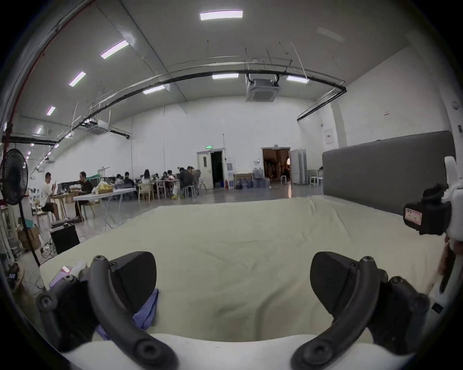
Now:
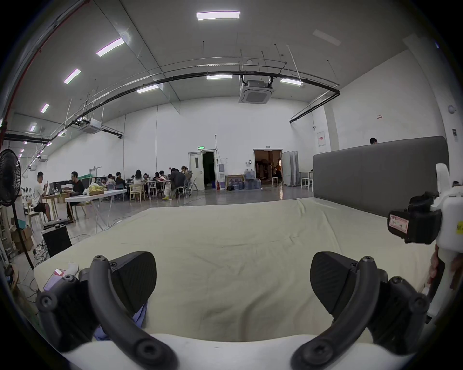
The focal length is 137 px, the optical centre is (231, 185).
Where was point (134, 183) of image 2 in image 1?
[143, 182]
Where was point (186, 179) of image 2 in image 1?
[194, 178]
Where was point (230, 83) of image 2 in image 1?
[237, 82]
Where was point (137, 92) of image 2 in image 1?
[144, 93]
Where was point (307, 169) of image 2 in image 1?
[315, 167]
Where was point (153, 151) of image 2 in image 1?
[160, 151]
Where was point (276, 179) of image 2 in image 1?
[284, 177]
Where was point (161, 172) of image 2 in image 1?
[169, 171]
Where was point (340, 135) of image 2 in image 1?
[347, 132]
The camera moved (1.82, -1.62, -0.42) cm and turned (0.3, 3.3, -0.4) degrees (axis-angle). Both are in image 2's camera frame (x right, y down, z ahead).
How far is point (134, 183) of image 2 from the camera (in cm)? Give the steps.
Same point in image 1: (143, 182)
Lens distortion: too large to triangulate
Depth ≈ 442.6 cm
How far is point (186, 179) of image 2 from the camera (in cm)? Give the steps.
Same point in image 1: (194, 178)
Lens distortion: small
With the camera's turn undone = (194, 178) rotated by (-0.3, -3.3, 0.4) degrees = (185, 178)
Parallax in x = 185 - 186 = -1 px, too small to triangulate
Depth ≈ 524.7 cm
